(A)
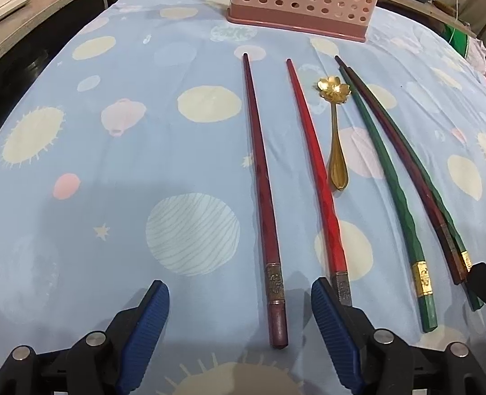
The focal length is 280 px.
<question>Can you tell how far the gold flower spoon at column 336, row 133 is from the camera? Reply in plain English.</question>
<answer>It's roughly 7.4 in from the lens.</answer>
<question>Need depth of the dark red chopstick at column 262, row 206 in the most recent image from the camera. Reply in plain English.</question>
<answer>5.8 in, roughly.</answer>
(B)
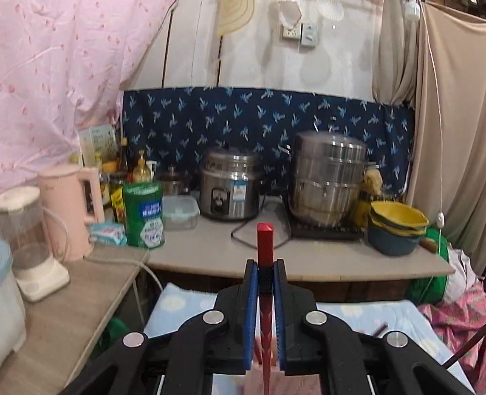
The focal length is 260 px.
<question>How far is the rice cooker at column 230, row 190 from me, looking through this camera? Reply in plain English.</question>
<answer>It's roughly 37.4 in from the lens.</answer>
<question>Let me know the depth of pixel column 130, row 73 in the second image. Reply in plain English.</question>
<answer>Roughly 41.8 in.</answer>
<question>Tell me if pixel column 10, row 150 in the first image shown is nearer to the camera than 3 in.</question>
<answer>No.</answer>
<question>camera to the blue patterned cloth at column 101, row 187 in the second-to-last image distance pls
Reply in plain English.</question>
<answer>It's 5.9 in away.</answer>
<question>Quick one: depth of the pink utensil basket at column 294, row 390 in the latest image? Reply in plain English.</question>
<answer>11.9 in or so.</answer>
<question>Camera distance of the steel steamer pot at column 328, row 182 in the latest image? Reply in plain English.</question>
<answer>I'd estimate 33.0 in.</answer>
